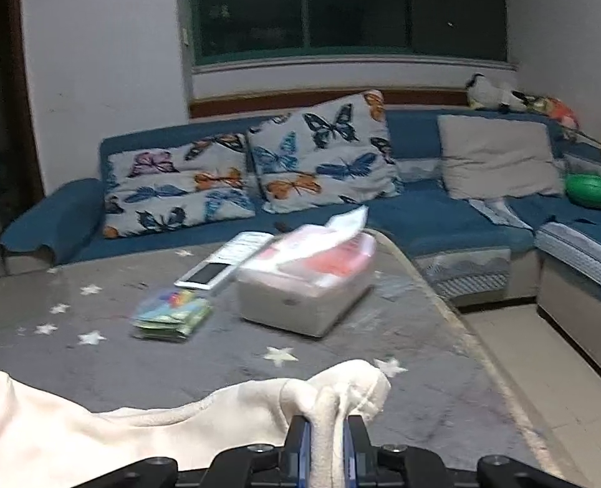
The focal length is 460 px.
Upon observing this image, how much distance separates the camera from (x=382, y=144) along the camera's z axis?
2014mm

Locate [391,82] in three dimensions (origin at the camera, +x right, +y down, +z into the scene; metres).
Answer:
(0.519, -0.967, 2.599)

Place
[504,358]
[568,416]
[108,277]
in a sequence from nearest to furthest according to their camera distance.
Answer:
1. [108,277]
2. [568,416]
3. [504,358]

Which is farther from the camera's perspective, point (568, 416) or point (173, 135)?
point (173, 135)

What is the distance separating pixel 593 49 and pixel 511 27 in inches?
34.23

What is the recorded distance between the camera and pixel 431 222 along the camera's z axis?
1.693 m

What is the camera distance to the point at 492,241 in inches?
61.92

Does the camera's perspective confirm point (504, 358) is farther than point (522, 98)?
No

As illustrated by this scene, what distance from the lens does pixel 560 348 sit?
1.415 meters

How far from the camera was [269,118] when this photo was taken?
6.864 ft

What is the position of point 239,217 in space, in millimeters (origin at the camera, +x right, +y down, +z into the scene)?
(-240, -105, 1814)

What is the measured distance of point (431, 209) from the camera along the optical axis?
1.837 metres

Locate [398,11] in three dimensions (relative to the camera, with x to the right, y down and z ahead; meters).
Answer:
(0.604, -1.531, 2.700)

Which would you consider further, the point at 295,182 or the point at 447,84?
the point at 447,84

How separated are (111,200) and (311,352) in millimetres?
1699

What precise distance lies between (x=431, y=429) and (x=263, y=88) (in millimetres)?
2456

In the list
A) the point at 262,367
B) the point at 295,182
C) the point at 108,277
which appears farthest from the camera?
the point at 295,182

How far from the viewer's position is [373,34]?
2.745 meters

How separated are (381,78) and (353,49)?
1.106 feet

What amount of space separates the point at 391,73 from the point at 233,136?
115.5cm

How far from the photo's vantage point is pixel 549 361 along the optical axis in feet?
4.462

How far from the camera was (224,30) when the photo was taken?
8.634 ft

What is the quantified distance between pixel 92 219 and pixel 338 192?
102.1cm
